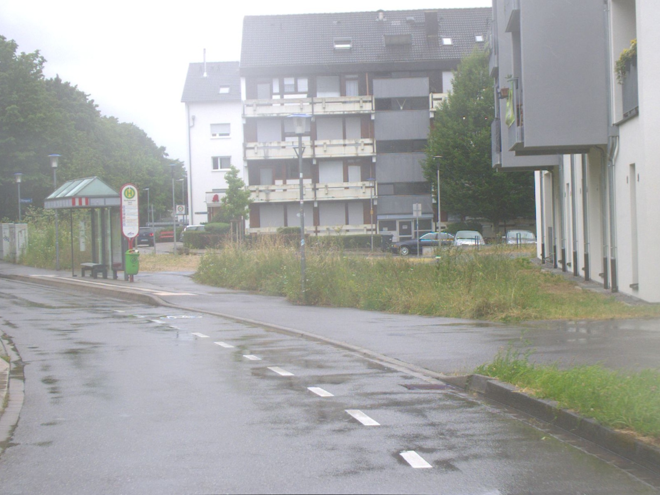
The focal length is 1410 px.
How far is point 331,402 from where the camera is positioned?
12666 mm

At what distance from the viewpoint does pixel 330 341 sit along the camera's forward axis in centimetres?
1972

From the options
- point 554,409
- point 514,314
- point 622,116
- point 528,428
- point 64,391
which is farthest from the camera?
point 622,116

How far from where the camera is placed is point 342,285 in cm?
3116

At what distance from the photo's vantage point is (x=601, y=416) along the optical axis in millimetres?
10217

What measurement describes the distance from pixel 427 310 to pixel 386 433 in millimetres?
15767

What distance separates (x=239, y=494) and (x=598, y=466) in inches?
134

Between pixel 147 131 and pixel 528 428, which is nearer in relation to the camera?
pixel 528 428

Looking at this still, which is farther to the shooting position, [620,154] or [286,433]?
[620,154]

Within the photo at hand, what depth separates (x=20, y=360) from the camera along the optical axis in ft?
57.2

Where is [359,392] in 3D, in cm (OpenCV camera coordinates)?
(28, 136, 1331)

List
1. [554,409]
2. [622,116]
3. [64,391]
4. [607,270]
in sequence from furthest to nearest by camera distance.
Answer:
[607,270], [622,116], [64,391], [554,409]

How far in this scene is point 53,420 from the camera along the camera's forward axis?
11763 millimetres

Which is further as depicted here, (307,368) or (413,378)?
(307,368)

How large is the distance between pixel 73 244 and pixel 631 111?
28.5 m

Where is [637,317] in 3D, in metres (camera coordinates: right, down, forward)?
(4.98, 1.12, 22.96)

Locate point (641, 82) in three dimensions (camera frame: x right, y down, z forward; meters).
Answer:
(6.29, -3.32, 28.63)

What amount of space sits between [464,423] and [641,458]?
227 cm

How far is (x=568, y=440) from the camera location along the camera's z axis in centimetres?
1040

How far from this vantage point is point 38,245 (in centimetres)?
5888

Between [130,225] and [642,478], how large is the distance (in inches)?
1373

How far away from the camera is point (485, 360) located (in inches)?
627

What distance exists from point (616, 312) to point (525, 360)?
38.8ft
